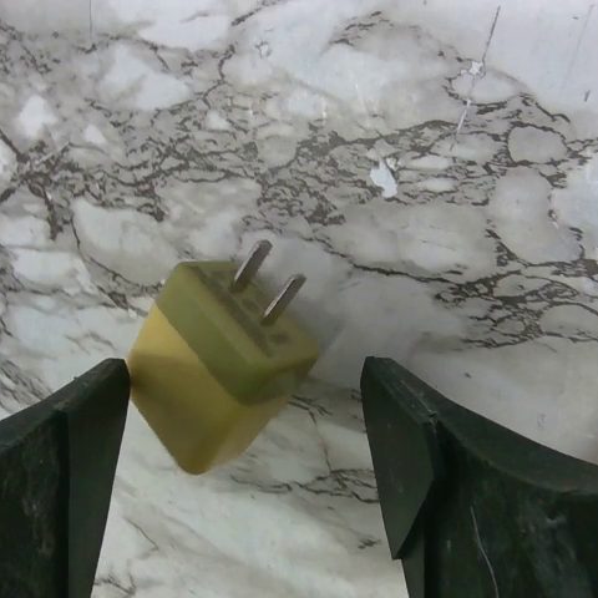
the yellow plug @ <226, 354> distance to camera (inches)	5
